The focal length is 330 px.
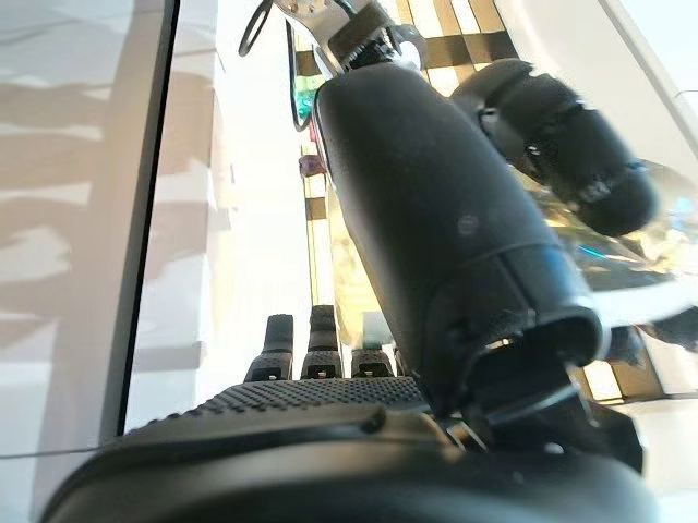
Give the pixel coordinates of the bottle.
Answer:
(354,282)

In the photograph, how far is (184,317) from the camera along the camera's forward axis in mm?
216

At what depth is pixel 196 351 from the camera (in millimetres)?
208

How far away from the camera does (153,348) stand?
215 millimetres

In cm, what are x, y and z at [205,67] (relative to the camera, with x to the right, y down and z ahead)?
(-11.7, -16.1, 28.5)

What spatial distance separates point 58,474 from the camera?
20.7 cm

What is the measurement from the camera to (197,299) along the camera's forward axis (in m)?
0.218

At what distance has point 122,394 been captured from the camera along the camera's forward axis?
21.7cm

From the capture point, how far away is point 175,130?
10.62 inches

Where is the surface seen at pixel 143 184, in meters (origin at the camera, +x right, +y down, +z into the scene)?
(-0.160, -0.057, 0.268)

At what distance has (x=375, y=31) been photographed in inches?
7.73
